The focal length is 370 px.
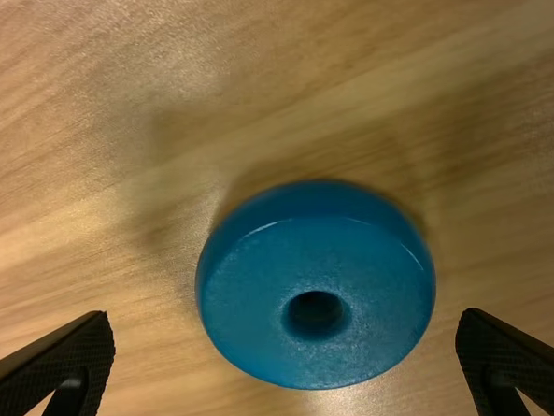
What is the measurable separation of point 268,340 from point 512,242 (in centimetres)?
7.8

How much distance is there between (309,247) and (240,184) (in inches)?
1.11

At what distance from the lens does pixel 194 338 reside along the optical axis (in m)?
0.13

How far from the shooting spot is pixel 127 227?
111 mm

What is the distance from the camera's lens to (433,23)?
83mm

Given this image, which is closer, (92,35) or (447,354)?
(92,35)

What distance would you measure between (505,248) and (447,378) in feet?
0.19

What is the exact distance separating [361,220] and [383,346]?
4.1 centimetres

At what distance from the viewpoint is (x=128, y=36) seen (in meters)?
0.09

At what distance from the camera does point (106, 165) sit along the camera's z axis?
10.2 centimetres

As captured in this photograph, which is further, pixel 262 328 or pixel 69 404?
pixel 262 328

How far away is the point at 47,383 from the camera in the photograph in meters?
0.06

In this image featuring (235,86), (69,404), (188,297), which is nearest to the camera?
(69,404)

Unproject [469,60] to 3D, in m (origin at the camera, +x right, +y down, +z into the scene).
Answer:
(0.046, -0.035, 0.086)

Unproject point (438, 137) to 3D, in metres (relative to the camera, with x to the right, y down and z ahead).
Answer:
(0.042, -0.018, 0.095)

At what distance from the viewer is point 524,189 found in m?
0.10

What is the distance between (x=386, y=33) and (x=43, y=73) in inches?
3.32

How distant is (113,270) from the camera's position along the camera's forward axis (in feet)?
0.39

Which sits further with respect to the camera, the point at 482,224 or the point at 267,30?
the point at 482,224

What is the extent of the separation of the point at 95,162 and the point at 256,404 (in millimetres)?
111

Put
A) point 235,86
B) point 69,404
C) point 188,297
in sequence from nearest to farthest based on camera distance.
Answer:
point 69,404 < point 235,86 < point 188,297

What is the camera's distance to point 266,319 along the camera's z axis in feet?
0.33

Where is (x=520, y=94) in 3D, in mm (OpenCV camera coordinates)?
(60, -28, 89)
